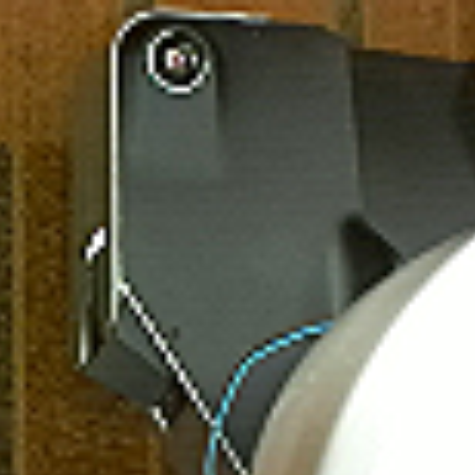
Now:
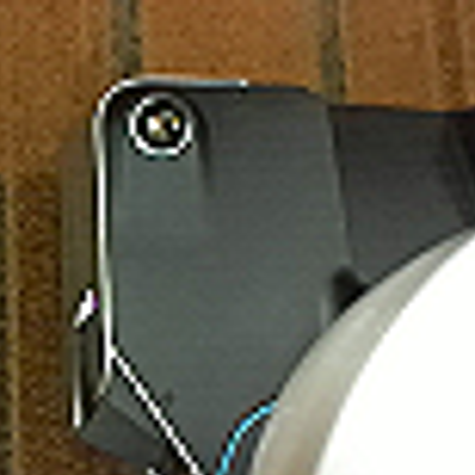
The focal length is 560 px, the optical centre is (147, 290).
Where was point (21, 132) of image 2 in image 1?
[28, 101]
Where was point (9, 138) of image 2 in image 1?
[15, 107]
